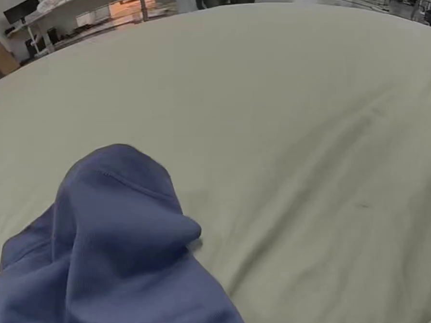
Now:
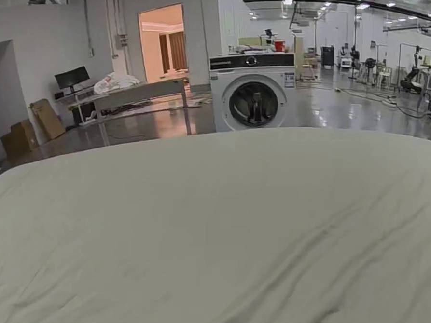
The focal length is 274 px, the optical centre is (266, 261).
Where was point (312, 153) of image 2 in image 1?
[309, 22]
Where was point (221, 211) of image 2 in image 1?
[153, 97]
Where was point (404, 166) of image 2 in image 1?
out of view
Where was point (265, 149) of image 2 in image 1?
[236, 20]
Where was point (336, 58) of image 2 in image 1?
out of view
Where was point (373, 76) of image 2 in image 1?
out of view
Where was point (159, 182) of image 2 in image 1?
[73, 80]
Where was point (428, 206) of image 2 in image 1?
out of view
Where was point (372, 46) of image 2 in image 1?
out of view
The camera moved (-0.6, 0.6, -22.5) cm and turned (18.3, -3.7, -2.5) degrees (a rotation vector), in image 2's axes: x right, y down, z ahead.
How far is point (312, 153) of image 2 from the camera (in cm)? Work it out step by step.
Match in image 1: (309, 22)
Lens distortion: too large to triangulate
Depth by eye ≈ 69.5 cm
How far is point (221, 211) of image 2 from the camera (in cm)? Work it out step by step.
Match in image 1: (153, 97)
Lens distortion: too large to triangulate
Depth by eye ≈ 48.8 cm
